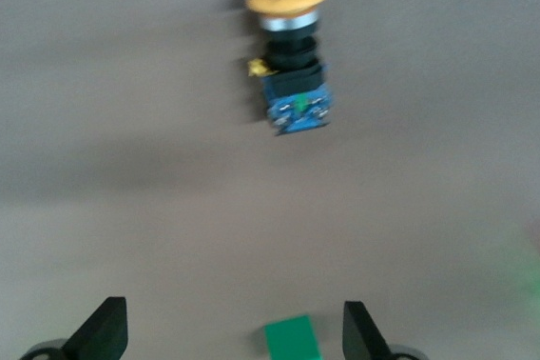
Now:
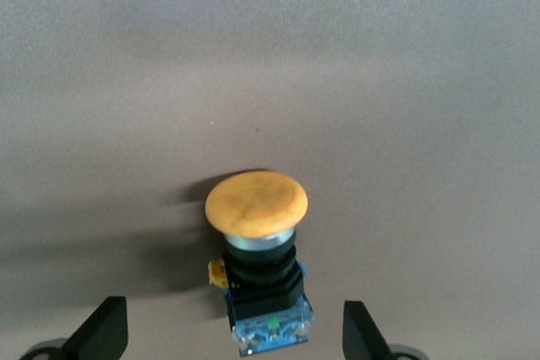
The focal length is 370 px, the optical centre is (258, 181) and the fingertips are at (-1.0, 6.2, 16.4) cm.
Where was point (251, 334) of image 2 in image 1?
[284, 116]
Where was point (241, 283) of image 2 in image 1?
[277, 69]
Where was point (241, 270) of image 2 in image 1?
[277, 54]
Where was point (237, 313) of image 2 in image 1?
[273, 92]
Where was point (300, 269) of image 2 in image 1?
[324, 61]
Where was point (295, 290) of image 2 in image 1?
[318, 71]
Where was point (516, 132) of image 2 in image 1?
out of view
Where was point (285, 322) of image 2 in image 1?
[312, 104]
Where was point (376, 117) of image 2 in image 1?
out of view
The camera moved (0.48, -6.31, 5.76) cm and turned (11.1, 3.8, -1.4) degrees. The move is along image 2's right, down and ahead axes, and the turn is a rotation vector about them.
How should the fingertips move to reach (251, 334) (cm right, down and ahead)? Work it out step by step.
In image 1: (284, 116)
Lens distortion: small
With the camera's turn undone = (284, 116) rotated by (-11.1, -3.8, 1.4) degrees = (260, 189)
Parallax in y = 189 - 334 = -145 px
Pixels from centre = 189 - 181 = 8 px
Depth = (focal length * move down - pixels from centre * move ahead) / parallax = (370 * (-6.31) - 8 * 5.76) / (-145) = (-2334.7 - 46.08) / (-145) = -2380.78 / (-145) = 16.4 cm
Right of the camera = (x - centre x) * depth / focal length = (251 - 258) * 16.4 / 370 = -0.3 cm
Down from the camera = (y - centre y) * depth / focal length = (334 - 181) * 16.4 / 370 = 6.8 cm
Offset = (right, down, depth) - fingertips = (-0.3, 6.8, 16.4) - (-1.0, 6.2, 16.4) = (0.7, 0.6, 0.0) cm
Between the fingers? yes
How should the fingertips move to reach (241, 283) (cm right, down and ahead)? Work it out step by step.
In image 1: (277, 69)
Lens distortion: small
With the camera's turn undone = (277, 69) rotated by (-11.1, -3.8, 1.4) degrees = (254, 144)
Parallax in y = 144 - 283 = -139 px
Pixels from centre = 144 - 181 = -37 px
Depth = (focal length * move down - pixels from centre * move ahead) / parallax = (370 * (-6.31) - (-37) * 5.76) / (-139) = (-2334.7 - (-213.12)) / (-139) = -2121.58 / (-139) = 15.3 cm
Right of the camera = (x - centre x) * depth / focal length = (241 - 258) * 15.3 / 370 = -0.7 cm
Down from the camera = (y - centre y) * depth / focal length = (283 - 181) * 15.3 / 370 = 4.2 cm
Offset = (right, down, depth) - fingertips = (-0.7, 4.2, 15.3) - (-1.0, 6.2, 16.4) = (0.3, -2.0, -1.1) cm
Between the fingers? no
